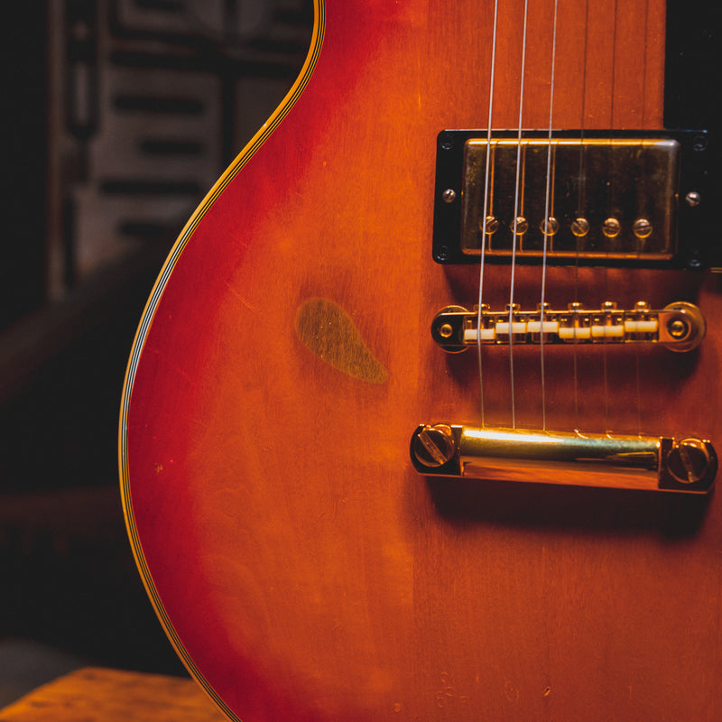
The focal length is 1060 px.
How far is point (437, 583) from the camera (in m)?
0.349
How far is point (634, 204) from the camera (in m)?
0.336
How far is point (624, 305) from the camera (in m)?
0.338
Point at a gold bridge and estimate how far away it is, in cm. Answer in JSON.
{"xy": [569, 326], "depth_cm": 33.7}
